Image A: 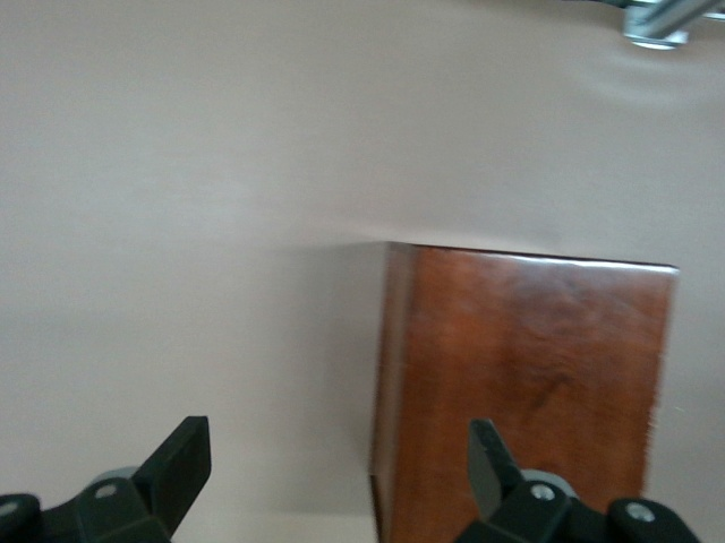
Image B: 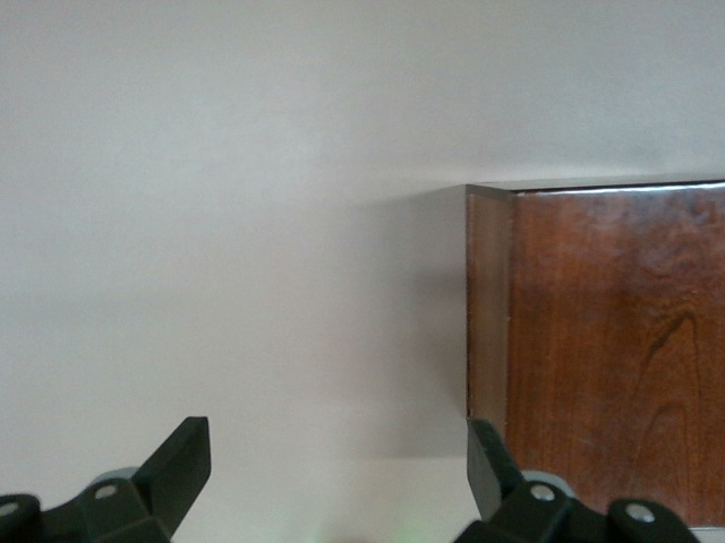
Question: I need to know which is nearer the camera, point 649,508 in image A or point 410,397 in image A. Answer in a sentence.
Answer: That would be point 649,508 in image A.

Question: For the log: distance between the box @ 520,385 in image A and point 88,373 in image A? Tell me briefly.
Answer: Around 57.0 centimetres, point to point.

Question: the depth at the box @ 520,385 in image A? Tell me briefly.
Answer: Roughly 42.1 centimetres from the viewpoint.

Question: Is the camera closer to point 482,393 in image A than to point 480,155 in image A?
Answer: yes

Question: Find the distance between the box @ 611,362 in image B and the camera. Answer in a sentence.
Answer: It's 40.1 centimetres away.

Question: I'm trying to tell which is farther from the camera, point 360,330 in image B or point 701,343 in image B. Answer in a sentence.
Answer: I'd go with point 360,330 in image B.

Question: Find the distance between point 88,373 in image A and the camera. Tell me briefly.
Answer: About 60.8 centimetres from the camera.

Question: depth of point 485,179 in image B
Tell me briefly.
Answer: Roughly 57.7 centimetres.

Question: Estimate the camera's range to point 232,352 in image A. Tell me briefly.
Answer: Roughly 61.7 centimetres.

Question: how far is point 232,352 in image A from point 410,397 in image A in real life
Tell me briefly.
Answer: About 30.6 centimetres, straight-line.

